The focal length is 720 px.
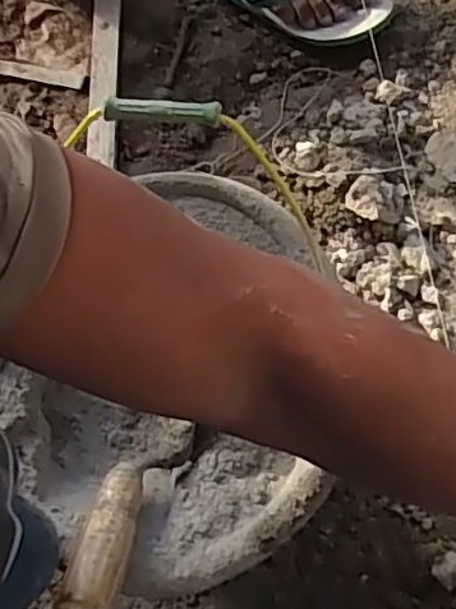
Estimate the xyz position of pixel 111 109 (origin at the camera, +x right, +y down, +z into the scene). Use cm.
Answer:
(-7.6, -12.8, 45.6)

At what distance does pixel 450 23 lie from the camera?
35.38 inches

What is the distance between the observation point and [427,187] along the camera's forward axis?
2.739 ft

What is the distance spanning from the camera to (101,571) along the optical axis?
0.46m

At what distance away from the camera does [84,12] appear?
0.91m

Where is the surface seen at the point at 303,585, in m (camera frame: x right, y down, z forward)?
(0.066, 0.237, 0.658)

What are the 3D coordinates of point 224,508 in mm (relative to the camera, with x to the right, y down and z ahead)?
(-2, 137, 517)

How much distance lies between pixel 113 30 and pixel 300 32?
0.24m

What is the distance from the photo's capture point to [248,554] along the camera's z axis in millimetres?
496

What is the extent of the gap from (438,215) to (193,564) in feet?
1.60

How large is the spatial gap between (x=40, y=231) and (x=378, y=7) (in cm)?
76.2

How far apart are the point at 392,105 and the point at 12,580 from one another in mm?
687

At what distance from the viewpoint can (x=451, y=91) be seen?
886 millimetres

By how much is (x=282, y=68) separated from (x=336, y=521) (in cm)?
54.9

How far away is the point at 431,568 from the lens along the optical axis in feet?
2.17

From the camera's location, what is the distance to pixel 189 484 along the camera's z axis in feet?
1.75

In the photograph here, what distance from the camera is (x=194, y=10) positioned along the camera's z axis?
36.42 inches
